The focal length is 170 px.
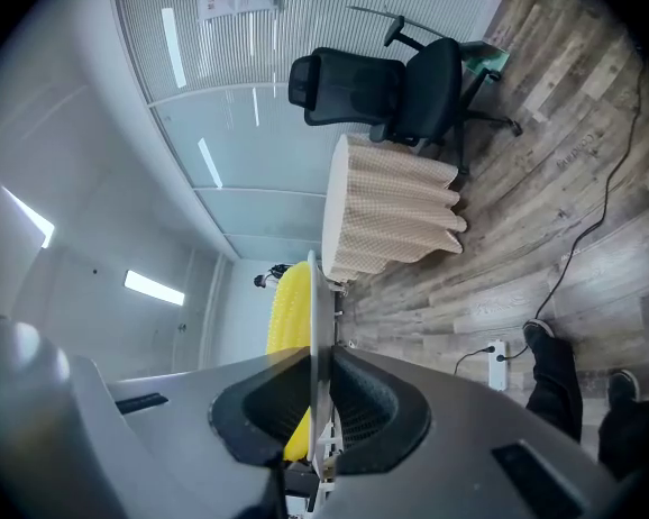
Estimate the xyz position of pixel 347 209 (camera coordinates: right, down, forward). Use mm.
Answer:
(104, -227, 753)

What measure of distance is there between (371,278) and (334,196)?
1.349 meters

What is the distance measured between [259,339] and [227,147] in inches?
132.66

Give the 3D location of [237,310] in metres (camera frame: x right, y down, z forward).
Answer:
(-1.890, 1.104, 3.359)

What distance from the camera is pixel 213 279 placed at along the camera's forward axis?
3122mm

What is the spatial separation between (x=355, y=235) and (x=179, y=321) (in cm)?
351.9

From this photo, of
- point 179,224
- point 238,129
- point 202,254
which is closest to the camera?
point 238,129

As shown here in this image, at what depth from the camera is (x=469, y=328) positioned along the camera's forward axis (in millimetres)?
713

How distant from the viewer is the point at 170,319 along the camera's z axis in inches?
95.10

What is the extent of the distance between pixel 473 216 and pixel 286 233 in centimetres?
236.7

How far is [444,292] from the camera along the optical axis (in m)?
0.955

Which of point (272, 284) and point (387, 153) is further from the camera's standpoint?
point (272, 284)

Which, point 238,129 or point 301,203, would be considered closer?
point 238,129

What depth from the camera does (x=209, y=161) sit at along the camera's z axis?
4.616 ft

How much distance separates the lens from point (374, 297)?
2003mm

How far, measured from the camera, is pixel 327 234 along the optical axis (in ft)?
4.232

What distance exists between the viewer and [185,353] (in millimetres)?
2404

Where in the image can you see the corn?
(288, 315)
